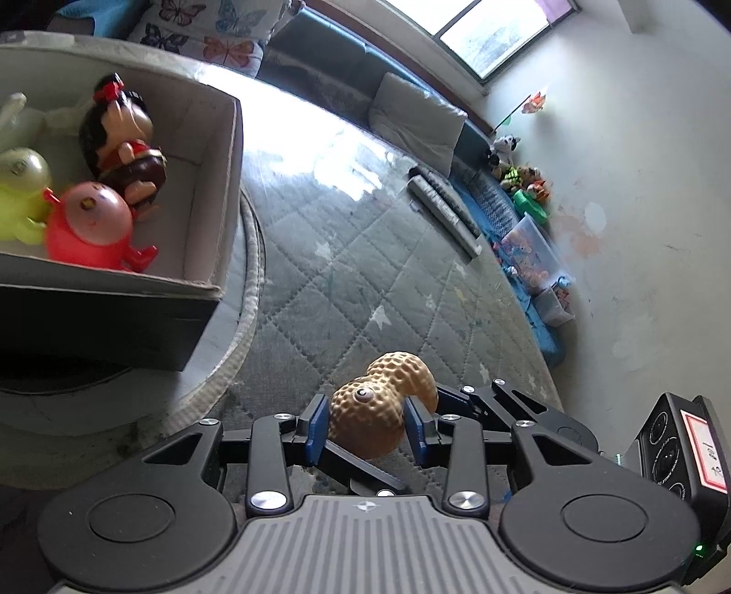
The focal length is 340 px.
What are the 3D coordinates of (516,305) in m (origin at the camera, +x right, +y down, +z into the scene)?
(0.254, -0.028, 0.545)

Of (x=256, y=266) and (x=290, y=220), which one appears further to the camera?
(x=290, y=220)

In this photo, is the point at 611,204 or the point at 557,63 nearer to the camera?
the point at 611,204

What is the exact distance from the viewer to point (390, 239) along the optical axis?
370mm

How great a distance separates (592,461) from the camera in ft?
0.215

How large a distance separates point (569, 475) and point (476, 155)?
2435mm

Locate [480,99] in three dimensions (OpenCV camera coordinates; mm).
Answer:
(985, -1944, 2398)

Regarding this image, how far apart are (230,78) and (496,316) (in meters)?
0.501

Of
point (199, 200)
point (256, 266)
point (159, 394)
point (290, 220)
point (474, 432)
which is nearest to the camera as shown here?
point (474, 432)

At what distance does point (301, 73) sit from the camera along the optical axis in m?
1.342

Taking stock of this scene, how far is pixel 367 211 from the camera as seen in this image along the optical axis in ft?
1.209

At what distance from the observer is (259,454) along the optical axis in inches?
3.12

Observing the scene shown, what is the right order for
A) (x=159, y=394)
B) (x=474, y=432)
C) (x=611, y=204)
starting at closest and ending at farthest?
(x=474, y=432) < (x=159, y=394) < (x=611, y=204)

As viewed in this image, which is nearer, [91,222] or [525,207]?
[91,222]

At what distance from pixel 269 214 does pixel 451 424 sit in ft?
0.734

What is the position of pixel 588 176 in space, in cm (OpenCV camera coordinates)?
(140.7, -92.6, 169.5)

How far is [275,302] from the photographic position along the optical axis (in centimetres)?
22.1

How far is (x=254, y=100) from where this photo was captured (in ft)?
1.153

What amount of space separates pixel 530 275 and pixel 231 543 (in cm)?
191.9

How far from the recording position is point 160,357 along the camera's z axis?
13.5 centimetres

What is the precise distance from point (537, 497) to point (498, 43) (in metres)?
3.330

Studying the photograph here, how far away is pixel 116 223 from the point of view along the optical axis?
0.122 m

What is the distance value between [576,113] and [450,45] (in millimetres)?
1167
